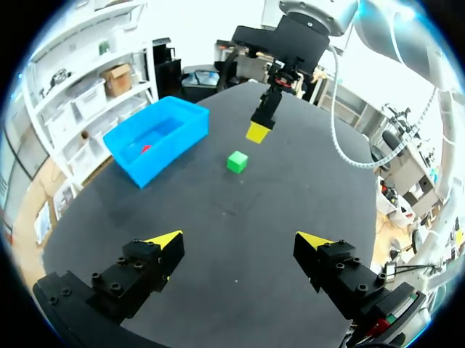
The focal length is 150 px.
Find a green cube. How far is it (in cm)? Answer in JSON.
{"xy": [237, 161], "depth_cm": 30.3}
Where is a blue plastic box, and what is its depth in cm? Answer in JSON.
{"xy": [174, 148], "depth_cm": 30.3}
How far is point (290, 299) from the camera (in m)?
0.181
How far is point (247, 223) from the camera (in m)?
0.258
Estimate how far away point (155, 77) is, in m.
1.128
